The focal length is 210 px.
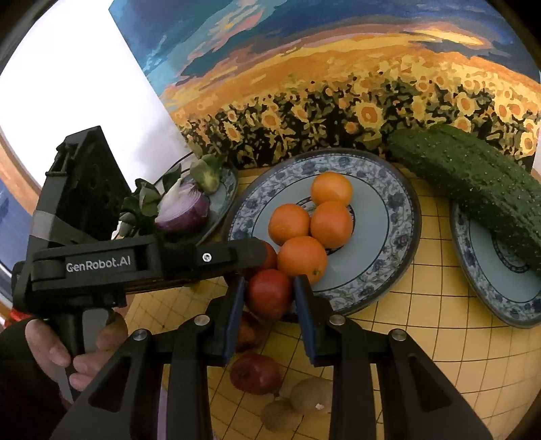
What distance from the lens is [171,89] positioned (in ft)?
0.738

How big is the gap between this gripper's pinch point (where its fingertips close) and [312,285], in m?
0.034

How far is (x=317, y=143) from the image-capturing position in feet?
0.723

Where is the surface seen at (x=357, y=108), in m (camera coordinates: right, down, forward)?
(0.084, -0.115, 0.167)

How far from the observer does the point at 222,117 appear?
0.242 m

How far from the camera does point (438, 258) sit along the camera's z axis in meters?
0.115

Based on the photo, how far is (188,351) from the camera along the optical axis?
0.193ft

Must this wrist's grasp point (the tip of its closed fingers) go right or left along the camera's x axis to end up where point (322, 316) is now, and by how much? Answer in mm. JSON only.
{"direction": "right", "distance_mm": 21}

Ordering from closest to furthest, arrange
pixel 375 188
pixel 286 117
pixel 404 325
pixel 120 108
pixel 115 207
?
pixel 404 325
pixel 115 207
pixel 375 188
pixel 286 117
pixel 120 108

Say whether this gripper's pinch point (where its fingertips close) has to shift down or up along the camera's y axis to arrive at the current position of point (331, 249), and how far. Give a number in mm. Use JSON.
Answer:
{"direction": "up", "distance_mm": 19}

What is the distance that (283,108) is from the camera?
0.202m

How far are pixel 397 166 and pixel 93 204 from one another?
273mm

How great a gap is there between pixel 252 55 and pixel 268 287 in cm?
21.6

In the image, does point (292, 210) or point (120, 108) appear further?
point (120, 108)

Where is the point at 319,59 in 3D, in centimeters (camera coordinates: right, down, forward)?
(4.4, -15.3, 14.2)

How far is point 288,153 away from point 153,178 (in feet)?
1.007

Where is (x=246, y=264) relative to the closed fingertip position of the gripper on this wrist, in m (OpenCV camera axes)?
(-0.016, -0.013, -0.004)

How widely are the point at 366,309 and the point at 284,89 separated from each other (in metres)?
0.213

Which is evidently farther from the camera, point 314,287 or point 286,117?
point 286,117

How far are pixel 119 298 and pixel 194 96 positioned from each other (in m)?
0.258

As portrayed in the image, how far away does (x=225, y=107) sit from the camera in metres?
0.227

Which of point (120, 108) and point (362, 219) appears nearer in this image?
point (362, 219)

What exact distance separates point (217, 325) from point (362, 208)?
0.477ft

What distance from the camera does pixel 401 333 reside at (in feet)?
0.213

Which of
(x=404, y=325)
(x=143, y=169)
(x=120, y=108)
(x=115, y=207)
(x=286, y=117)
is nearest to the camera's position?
(x=404, y=325)

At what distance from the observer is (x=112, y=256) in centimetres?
6.6

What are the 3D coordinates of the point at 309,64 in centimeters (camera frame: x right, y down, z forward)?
(3.6, -15.2, 15.0)
